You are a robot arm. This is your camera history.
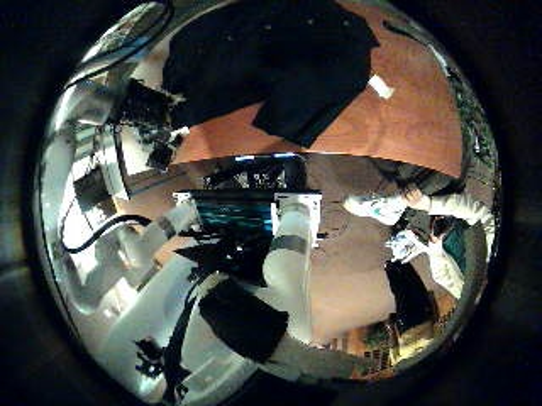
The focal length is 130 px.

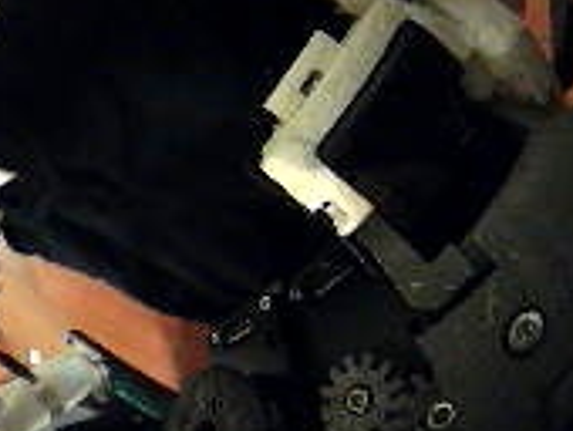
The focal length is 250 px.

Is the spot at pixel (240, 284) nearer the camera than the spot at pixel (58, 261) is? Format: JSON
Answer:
{"result": true}
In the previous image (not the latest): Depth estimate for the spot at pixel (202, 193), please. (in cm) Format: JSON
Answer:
{"result_cm": 45.5}
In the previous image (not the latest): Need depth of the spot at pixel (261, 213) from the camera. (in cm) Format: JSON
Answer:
{"result_cm": 41.1}
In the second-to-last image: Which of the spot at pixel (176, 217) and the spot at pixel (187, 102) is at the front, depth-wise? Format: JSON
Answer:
{"result": "spot at pixel (187, 102)"}
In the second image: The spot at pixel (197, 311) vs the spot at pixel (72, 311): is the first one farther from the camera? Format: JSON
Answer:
{"result": false}
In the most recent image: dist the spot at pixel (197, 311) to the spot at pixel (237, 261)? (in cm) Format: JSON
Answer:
{"result_cm": 7.2}
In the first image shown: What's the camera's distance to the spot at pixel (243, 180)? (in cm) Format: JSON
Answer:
{"result_cm": 77.9}
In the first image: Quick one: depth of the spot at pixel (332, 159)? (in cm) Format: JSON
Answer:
{"result_cm": 88.3}
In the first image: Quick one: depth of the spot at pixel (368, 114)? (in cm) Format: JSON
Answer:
{"result_cm": 17.3}
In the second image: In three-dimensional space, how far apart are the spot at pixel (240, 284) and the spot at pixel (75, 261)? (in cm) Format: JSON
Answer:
{"result_cm": 20.2}
